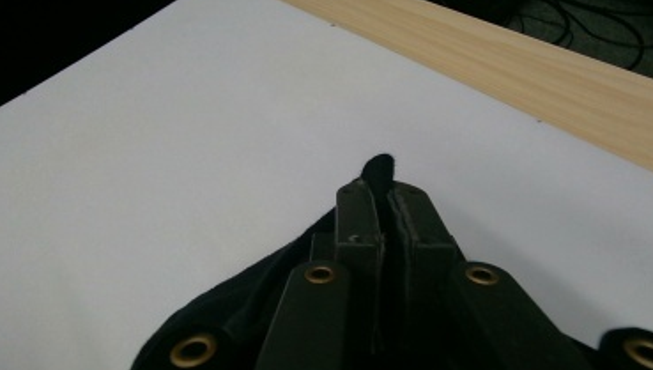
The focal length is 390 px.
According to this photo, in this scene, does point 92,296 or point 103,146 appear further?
point 103,146

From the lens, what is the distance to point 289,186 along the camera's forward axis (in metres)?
0.254

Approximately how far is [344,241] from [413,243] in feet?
0.047

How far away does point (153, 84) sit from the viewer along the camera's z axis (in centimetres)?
35.9

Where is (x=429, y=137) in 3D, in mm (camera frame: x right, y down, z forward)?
(68, -32, 252)

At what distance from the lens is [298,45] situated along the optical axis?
34.4 cm

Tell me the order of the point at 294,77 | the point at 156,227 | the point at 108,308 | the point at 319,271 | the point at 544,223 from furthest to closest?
the point at 294,77
the point at 156,227
the point at 108,308
the point at 544,223
the point at 319,271

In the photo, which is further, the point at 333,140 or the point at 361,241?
the point at 333,140

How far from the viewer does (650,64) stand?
109.1 centimetres

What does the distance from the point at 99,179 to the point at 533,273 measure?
0.996 ft

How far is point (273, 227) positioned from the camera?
0.239 meters

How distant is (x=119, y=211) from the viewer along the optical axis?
0.276 m

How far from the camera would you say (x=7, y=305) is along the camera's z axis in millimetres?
251

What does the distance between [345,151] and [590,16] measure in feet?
4.725

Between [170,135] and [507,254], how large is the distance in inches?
10.18

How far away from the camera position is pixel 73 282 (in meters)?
0.249

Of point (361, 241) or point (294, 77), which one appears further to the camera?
point (294, 77)

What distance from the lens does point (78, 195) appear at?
0.295m

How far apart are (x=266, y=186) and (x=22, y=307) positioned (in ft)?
0.561

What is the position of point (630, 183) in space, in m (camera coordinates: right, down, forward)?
(0.167, -0.001, 0.203)

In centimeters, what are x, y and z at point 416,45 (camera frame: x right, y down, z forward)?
(8.2, -12.6, 34.4)

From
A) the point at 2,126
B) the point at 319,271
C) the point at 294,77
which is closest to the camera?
the point at 319,271

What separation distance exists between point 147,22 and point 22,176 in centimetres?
21.3
